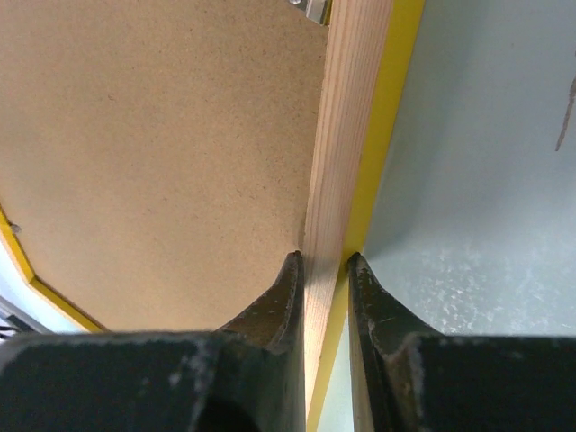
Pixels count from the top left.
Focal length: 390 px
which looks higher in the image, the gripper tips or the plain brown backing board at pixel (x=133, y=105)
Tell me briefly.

The plain brown backing board at pixel (x=133, y=105) is higher in the image.

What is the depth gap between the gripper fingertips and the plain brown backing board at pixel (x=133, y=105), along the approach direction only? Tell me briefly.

Close to 66 millimeters.

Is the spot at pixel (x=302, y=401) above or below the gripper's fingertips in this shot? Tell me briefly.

In the shot, the spot at pixel (x=302, y=401) is below the gripper's fingertips.

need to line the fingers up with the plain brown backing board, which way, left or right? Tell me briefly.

I'd say left.

